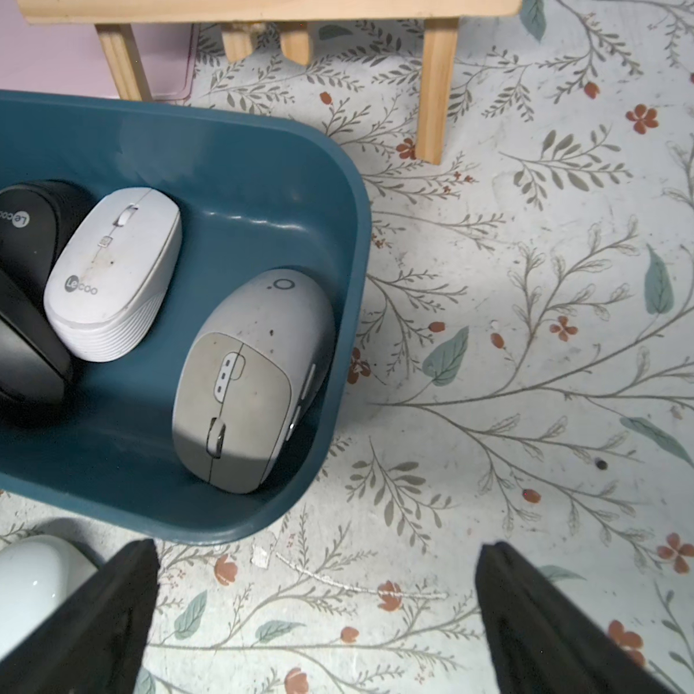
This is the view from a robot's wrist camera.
Check whether the ribbed white mouse at 113,270 measures more than 14 cm from side to side.
A. No
B. Yes
A
What does the ribbed white mouse at 113,270 measure lengthwise?
A. 14 cm
B. 10 cm
B
How far from the camera would you say the grey mouse at 246,386 is?
A. 17 cm
B. 9 cm
A
